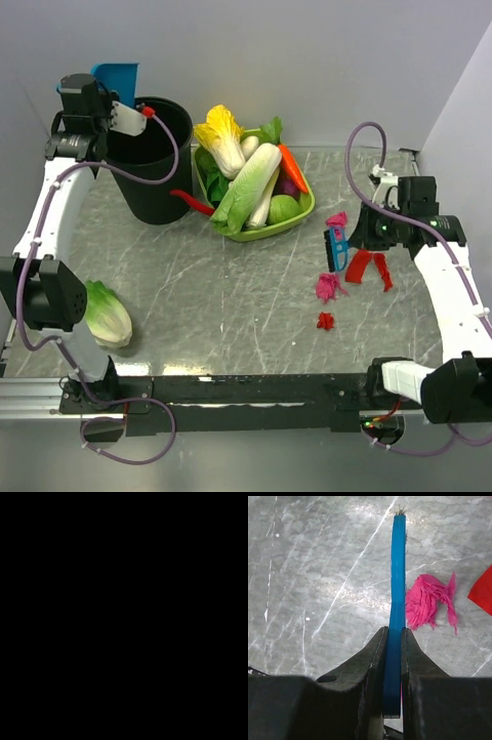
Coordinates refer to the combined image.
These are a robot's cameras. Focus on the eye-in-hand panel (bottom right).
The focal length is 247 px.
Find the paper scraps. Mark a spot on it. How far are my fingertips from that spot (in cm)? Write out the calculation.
Where the fingertips would meet: at (395, 633), depth ≈ 14.9 cm
Paper scraps: at (428, 601), depth ≈ 32.1 cm
Forward = object depth − fingertip depth = 32.1 − 14.9 = 17.2 cm
Right of the fingertips ≈ 3.6 cm
Down from the fingertips ≈ -2.0 cm
Total distance = √(forward² + right² + down²) = √(17.2² + 3.6² + (-2.0)²) = 17.7 cm
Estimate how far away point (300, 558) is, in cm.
38.7
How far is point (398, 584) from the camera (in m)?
0.15
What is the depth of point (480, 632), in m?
0.33
